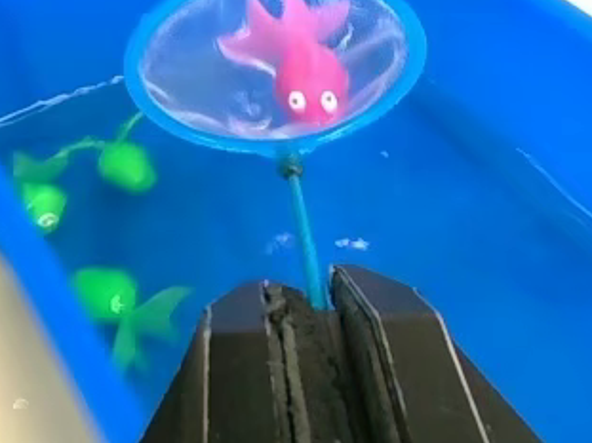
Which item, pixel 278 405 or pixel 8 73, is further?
pixel 8 73

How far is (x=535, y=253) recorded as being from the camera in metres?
0.256

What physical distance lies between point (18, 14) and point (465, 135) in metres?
0.171

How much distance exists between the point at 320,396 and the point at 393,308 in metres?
0.013

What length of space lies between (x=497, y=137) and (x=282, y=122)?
129 mm

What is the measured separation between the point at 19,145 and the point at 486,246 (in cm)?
17.4

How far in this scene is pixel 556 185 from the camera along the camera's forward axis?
267mm

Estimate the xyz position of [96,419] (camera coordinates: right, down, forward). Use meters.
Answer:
(-0.043, 0.042, 0.155)

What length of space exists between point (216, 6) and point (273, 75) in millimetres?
27

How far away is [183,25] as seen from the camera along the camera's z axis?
196 mm

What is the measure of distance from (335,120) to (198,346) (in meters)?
0.116

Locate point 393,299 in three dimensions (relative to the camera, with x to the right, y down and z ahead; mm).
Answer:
(10, 8, 78)

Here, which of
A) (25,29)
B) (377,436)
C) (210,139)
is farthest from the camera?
(25,29)

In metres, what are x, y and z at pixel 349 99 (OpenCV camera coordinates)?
(0.013, -0.029, 0.183)

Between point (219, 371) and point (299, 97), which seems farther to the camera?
point (299, 97)

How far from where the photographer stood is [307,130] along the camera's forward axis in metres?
0.177

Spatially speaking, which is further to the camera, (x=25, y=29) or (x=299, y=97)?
(x=25, y=29)

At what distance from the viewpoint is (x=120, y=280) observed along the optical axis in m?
0.232

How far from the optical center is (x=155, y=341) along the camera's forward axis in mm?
224

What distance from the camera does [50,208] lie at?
0.250 meters

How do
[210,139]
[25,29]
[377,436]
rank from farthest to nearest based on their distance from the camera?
[25,29], [210,139], [377,436]

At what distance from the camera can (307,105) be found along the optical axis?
0.182 metres

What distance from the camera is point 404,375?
66mm
